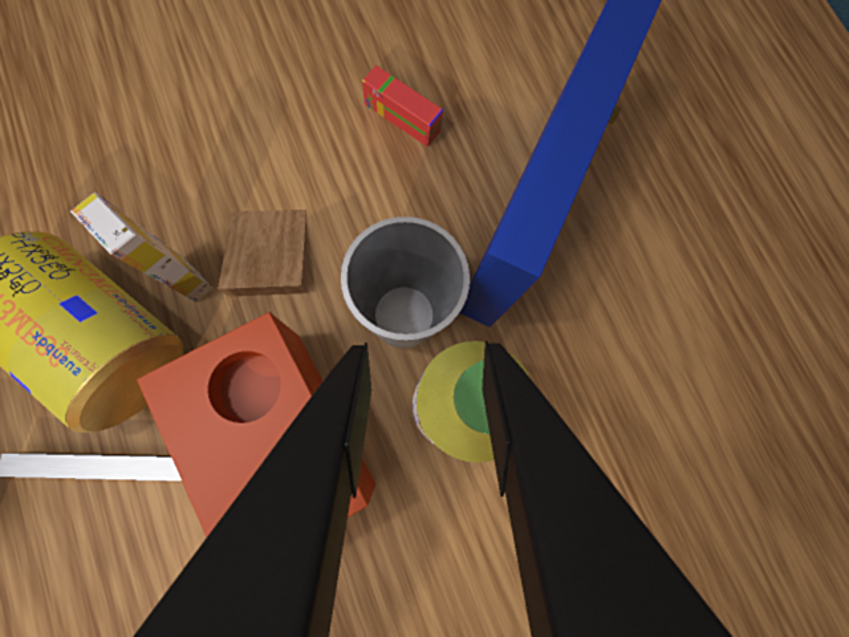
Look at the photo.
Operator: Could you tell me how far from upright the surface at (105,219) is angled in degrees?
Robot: 90
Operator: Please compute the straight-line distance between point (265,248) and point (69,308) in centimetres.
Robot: 11.9
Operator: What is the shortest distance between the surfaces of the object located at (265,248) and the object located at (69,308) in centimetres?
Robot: 3.9
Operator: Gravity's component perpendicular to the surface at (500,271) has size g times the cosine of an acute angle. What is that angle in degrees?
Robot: 90
